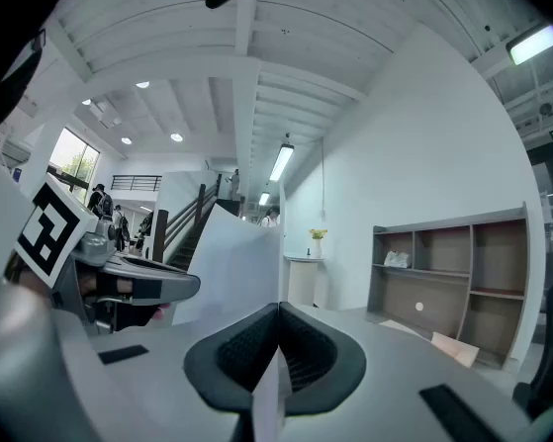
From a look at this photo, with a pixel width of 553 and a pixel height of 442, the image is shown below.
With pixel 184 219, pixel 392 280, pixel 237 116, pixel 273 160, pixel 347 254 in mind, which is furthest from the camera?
pixel 184 219

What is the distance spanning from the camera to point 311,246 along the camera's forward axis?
7.588 feet

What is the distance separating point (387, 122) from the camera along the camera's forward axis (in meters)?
0.96

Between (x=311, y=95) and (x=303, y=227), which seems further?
(x=303, y=227)

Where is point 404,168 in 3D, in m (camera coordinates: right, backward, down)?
(0.893, -0.832, -0.382)

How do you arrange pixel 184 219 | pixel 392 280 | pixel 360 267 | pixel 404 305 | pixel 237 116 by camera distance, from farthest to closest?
pixel 184 219, pixel 237 116, pixel 360 267, pixel 392 280, pixel 404 305

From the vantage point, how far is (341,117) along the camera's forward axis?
5.510 feet

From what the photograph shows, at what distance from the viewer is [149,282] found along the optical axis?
10.0 centimetres

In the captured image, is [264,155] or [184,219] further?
[184,219]

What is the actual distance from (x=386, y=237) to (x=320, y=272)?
3.779 ft

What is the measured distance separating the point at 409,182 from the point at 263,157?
277.3 cm

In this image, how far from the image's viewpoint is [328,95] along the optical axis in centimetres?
150.1

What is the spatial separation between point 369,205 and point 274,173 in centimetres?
217.6

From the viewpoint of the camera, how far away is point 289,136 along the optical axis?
2.38m

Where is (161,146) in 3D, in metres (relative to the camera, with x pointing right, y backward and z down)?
(-3.702, -3.900, -2.451)

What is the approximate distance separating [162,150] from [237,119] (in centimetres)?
394.9

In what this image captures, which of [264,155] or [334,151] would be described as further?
[264,155]

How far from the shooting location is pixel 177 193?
330.1 centimetres

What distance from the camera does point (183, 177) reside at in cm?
352.3

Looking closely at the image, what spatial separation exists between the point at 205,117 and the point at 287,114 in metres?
2.37

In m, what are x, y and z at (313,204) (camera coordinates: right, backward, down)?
(0.609, -2.440, -0.284)

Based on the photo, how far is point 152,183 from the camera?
4.11m

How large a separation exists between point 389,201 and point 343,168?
0.81m
